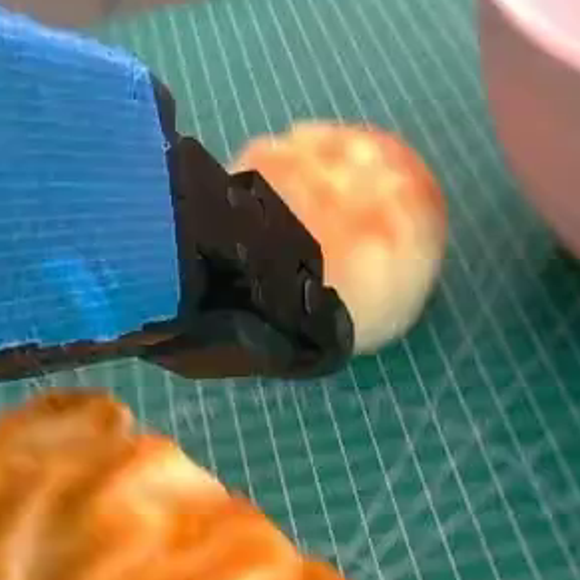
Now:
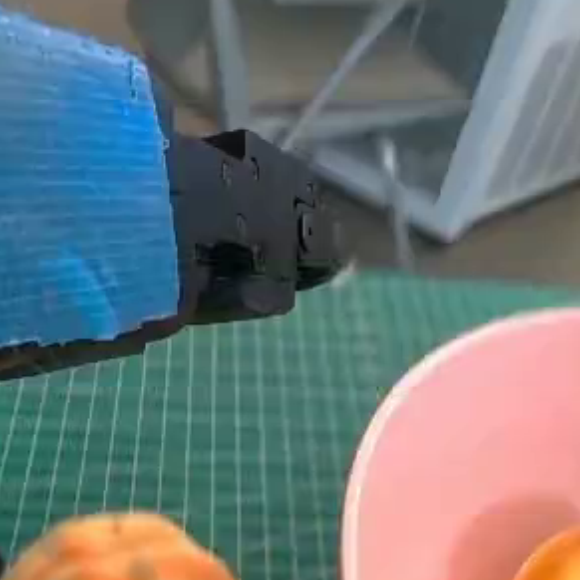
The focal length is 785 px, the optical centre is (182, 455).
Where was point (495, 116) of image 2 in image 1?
out of view
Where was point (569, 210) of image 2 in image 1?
out of view
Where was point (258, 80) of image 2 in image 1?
out of view
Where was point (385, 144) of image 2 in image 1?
out of view
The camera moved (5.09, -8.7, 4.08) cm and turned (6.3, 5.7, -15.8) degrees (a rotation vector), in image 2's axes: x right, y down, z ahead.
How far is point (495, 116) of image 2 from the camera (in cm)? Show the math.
Match in image 1: out of view, so can't triangulate
Depth by eye: about 131.1 cm
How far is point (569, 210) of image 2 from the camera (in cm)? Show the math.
Match in image 1: out of view, so can't triangulate
Depth by eye: about 160.3 cm
